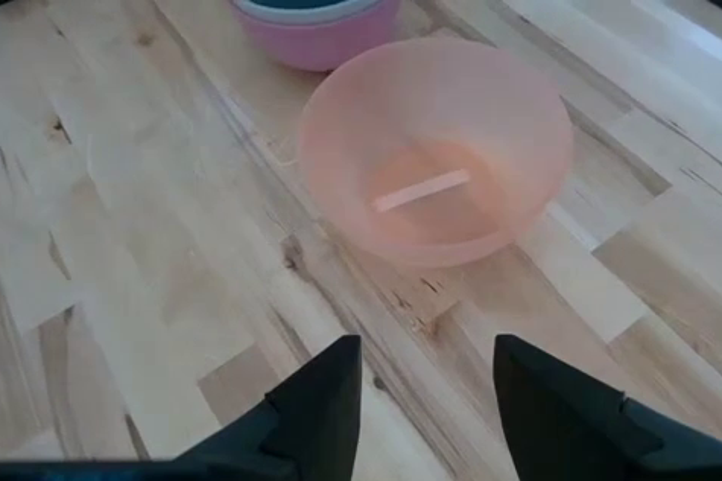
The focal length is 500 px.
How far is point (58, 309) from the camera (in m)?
0.340
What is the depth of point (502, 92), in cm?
32.5
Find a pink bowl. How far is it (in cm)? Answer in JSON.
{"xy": [307, 46], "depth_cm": 37.4}
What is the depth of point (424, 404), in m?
0.298
